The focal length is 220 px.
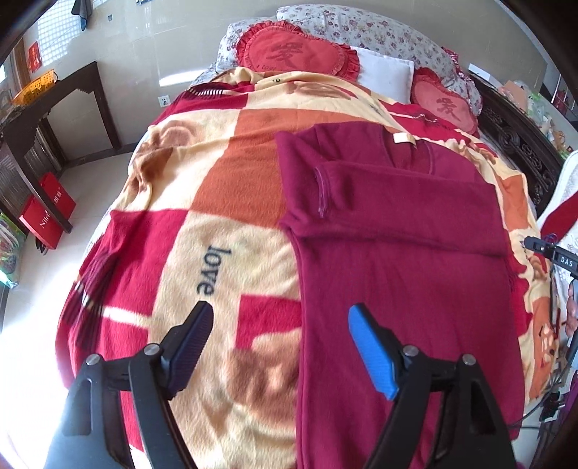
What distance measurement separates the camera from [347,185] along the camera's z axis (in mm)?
244

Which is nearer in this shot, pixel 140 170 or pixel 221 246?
pixel 221 246

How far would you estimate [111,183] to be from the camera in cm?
108.9

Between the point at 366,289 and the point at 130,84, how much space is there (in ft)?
5.449

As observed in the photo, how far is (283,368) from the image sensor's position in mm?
176

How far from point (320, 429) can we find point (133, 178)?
1.278ft

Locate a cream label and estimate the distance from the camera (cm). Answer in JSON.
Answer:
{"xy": [404, 138], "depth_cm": 28.9}

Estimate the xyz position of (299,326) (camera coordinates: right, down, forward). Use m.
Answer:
(0.019, 0.075, 0.198)

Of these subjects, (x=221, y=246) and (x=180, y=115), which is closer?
(x=221, y=246)

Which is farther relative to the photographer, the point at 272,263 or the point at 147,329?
the point at 272,263

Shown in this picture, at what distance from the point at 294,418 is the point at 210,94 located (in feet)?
1.883

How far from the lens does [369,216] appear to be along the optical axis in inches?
9.42

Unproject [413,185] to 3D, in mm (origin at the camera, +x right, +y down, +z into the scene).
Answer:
(195, -88, 270)

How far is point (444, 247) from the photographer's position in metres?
0.241

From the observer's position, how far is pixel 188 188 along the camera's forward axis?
25.4 cm

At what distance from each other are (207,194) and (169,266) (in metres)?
0.097

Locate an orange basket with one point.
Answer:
(34, 84)

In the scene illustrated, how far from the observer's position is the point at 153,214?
0.243 m

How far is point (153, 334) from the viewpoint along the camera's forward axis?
0.539 ft
